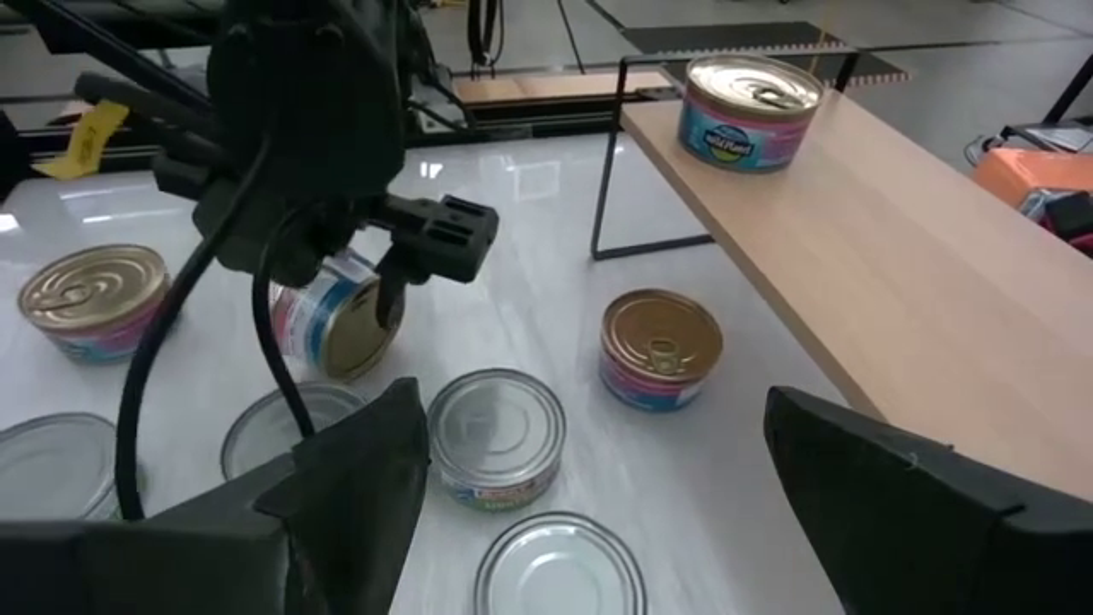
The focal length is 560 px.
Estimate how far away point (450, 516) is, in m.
0.33
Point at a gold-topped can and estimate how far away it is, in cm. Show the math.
Position in the image: (93, 296)
Edge pixels: (61, 350), (119, 245)
Size in the image = sqrt((119 - 61)**2 + (350 - 245)**2) = 120 px
True size ~ 8.6 cm
Depth = focal length * true size / size in the image = 560 * 8.6 / 120 = 40.1 cm
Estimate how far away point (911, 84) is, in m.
3.14
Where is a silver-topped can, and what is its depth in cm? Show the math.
Position in the image: (496, 410)
Edge pixels: (496, 369), (496, 509)
Size in the image = 509 - 369 = 140 px
True size ~ 8.8 cm
Depth = focal length * true size / size in the image = 560 * 8.8 / 140 = 35.2 cm
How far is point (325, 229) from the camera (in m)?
0.26
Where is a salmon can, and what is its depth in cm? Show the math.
Position in the image: (753, 96)
Edge pixels: (684, 103), (810, 122)
Size in the image = sqrt((810 - 684)**2 + (122 - 103)**2) = 127 px
True size ~ 7.6 cm
Depth = focal length * true size / size in the image = 560 * 7.6 / 127 = 33.5 cm
